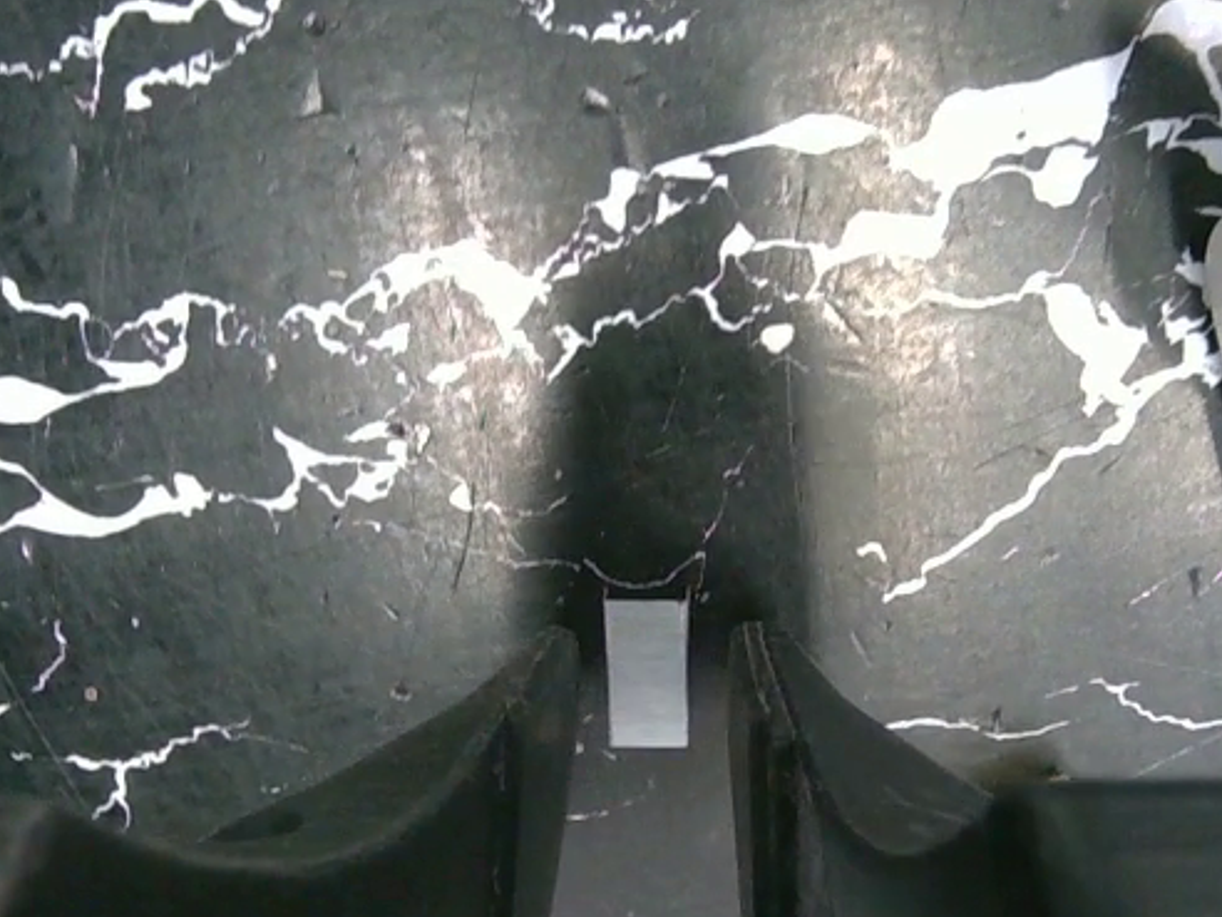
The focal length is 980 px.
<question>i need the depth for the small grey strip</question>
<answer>It's about 152 mm away.</answer>
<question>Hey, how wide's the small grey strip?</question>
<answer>12 mm or so.</answer>
